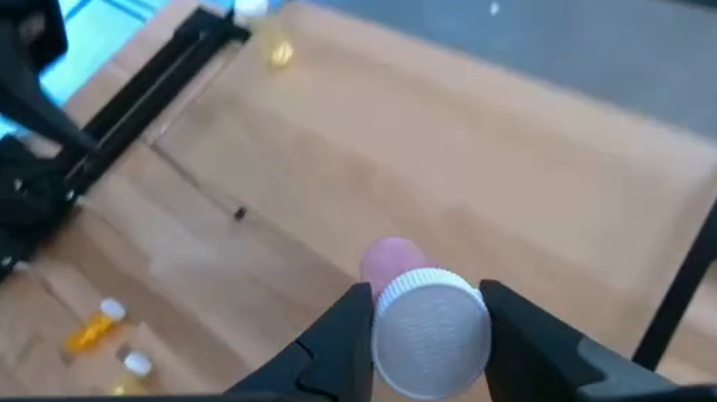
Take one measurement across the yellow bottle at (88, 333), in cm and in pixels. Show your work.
Actual size ≈ 7.8 cm
Endpoints: (71, 351), (120, 302)
Size in pixels = √((120 - 71)² + (351 - 302)²) = 69 px
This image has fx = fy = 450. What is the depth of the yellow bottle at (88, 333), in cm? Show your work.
Distance = focal length × actual size / size in pixels = 450 × 7.8 / 69 = 50.9 cm
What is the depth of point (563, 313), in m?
0.262
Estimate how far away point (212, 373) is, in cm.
45.1
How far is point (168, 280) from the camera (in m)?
0.511
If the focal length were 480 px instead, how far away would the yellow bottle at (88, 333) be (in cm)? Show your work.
Distance = focal length × actual size / size in pixels = 480 × 7.8 / 69 = 54.3 cm
